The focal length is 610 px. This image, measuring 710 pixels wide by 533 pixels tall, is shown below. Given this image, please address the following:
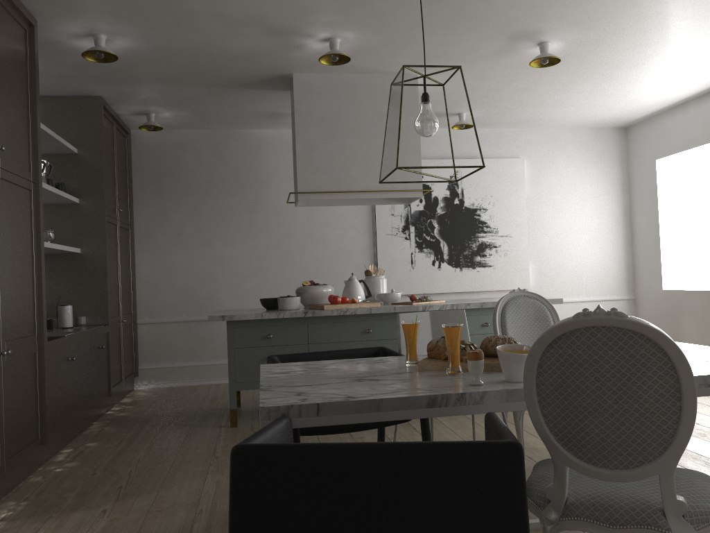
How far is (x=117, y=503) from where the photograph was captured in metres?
2.62

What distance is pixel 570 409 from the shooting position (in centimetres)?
141

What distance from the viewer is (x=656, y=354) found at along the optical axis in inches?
51.3

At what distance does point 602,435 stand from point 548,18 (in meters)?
2.90

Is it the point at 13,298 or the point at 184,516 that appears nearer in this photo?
the point at 184,516

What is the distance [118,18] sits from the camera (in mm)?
3328

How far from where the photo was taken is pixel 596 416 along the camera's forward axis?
4.52 ft

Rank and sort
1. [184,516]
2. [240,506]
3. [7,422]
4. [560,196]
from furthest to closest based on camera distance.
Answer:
[560,196]
[7,422]
[184,516]
[240,506]

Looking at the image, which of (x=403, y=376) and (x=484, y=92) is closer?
(x=403, y=376)

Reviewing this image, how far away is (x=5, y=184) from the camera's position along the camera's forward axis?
2.88 meters

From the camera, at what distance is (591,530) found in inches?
55.0

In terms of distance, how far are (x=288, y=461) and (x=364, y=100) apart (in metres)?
3.56

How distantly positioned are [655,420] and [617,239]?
5479 mm

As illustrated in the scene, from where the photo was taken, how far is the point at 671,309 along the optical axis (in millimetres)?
5820

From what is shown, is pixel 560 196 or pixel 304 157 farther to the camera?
pixel 560 196

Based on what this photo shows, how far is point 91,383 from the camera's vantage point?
413 centimetres

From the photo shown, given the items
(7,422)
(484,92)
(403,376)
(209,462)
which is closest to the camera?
(403,376)

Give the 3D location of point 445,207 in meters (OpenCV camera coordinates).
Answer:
(0.89, -0.58, 6.06)

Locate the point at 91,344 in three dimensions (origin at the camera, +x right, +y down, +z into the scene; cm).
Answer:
(-178, 53, 416)

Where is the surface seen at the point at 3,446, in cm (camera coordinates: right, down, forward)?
(-156, 80, 274)

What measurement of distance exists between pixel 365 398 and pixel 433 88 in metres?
3.62

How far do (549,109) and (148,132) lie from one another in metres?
3.68

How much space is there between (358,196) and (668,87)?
281 cm
